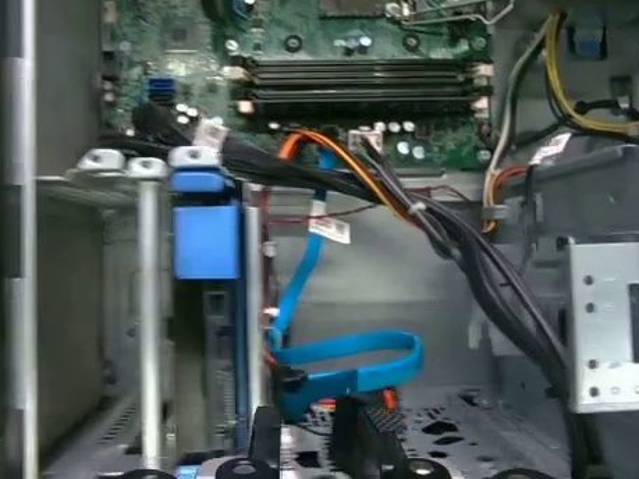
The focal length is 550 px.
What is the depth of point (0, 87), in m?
0.185
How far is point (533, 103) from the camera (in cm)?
35.7
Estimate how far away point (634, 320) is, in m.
0.198
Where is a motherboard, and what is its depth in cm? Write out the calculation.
Position in the image: (329, 4)
Endpoints: (103, 25), (492, 25)
Size in the image = 492 − 103 = 389 px
Actual size ≈ 24.5 cm
Distance = focal length × actual size ÷ size in the image = 550 × 24.5 ÷ 389 = 34.6 cm
